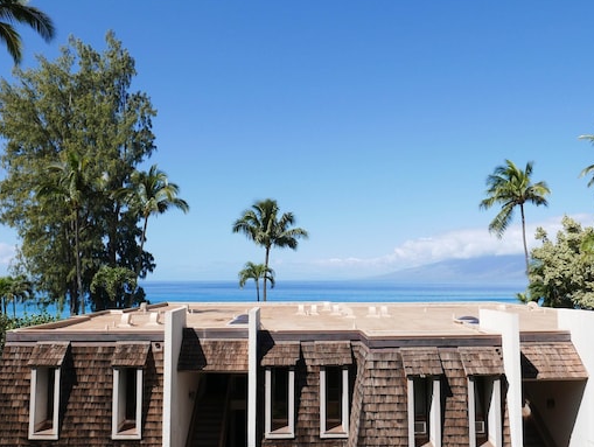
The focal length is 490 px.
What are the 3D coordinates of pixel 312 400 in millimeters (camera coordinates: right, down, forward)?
(453, 5289, 14474)

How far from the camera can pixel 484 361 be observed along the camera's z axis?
530 inches

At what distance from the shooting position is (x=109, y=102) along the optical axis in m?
40.2

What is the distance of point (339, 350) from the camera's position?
14.8 metres

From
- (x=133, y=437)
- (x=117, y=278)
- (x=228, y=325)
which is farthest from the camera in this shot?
(x=117, y=278)

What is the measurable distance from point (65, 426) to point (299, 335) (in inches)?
282

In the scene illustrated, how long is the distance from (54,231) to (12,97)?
35.5 feet

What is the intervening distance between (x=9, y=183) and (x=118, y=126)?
9.32 metres

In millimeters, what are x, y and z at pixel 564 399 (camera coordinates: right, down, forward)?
(8256, 5448, 14944)

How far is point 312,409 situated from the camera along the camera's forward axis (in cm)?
1440

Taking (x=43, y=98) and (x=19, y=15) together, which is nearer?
(x=19, y=15)

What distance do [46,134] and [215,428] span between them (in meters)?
31.8

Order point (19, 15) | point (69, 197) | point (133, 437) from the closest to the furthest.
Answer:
point (133, 437) → point (19, 15) → point (69, 197)

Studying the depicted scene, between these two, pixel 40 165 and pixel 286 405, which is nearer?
pixel 286 405

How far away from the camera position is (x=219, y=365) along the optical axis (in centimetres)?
1486

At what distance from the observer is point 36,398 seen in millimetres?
13993

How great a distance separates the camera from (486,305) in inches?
1027

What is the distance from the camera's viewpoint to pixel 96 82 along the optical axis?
40241 millimetres

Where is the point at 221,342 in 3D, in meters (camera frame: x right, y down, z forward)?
(-2.39, 3.76, 15.37)

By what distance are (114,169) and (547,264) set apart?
105 ft

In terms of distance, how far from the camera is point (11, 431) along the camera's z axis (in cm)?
1383

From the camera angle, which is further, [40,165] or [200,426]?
[40,165]

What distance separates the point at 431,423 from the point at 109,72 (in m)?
38.2
